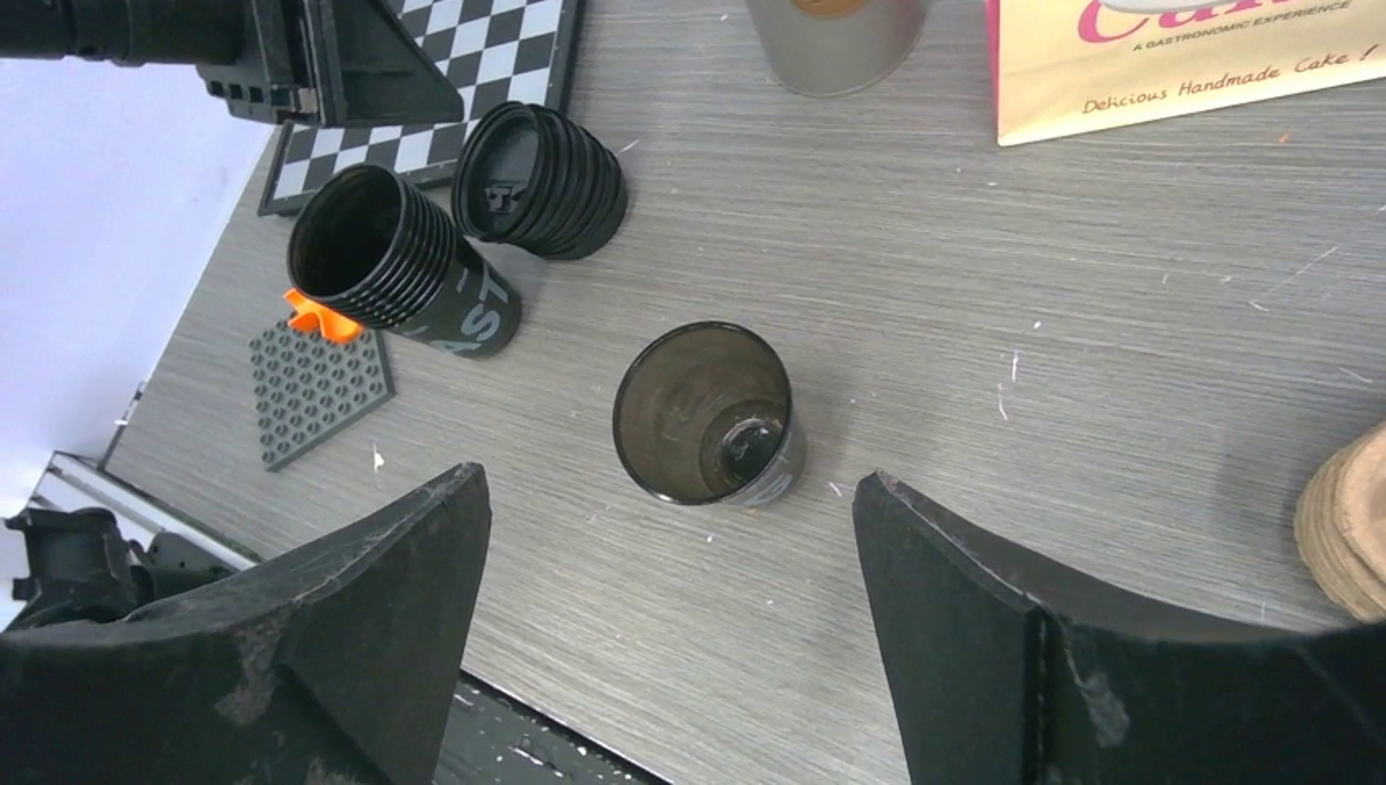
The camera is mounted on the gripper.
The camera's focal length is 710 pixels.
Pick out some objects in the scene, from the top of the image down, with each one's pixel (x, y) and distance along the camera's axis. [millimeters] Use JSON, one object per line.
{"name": "stack of black cups", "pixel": [528, 177], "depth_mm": 453}
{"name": "stack of black cups", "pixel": [370, 247], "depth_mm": 448}
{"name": "orange plastic object", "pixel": [332, 326], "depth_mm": 548}
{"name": "gray textured mat", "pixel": [309, 388], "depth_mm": 562}
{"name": "transparent black plastic cup", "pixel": [705, 416], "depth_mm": 393}
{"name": "brown round coaster", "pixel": [1339, 569], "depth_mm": 247}

